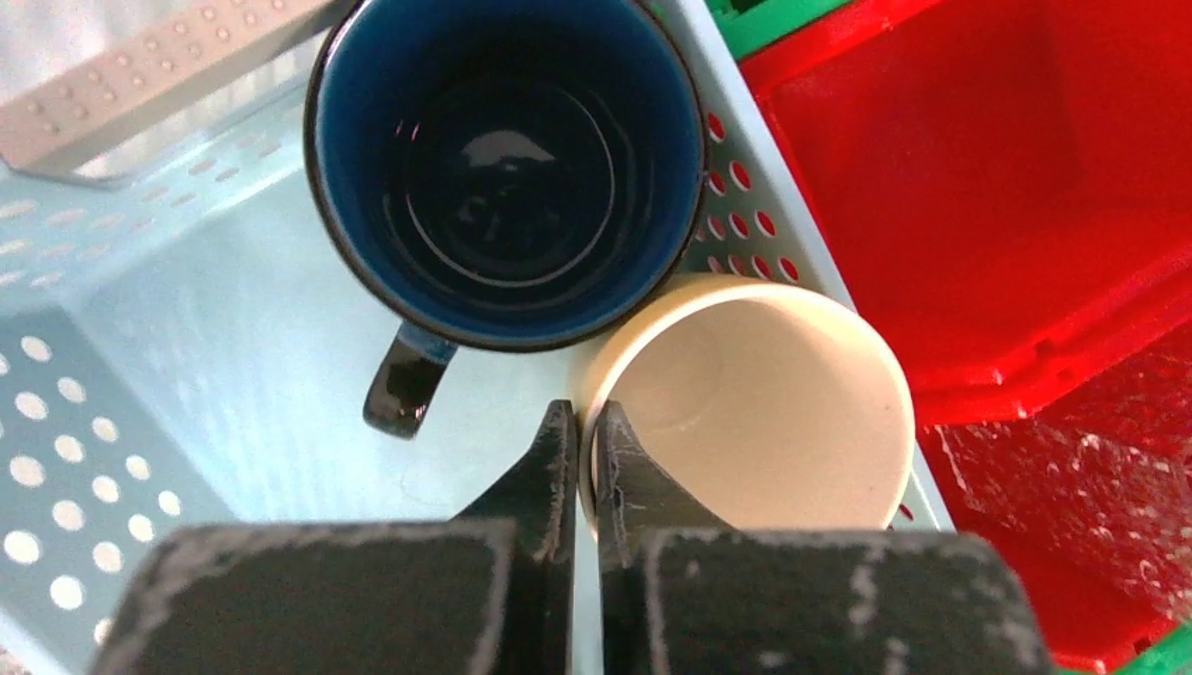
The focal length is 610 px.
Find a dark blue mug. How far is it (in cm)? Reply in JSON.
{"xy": [432, 78], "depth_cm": 15.5}
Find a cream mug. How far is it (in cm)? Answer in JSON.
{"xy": [755, 378], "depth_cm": 18.7}
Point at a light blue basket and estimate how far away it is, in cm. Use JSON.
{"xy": [196, 333], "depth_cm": 20.2}
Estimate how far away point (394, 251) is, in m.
0.146
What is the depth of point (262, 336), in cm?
20.6
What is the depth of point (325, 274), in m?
0.207
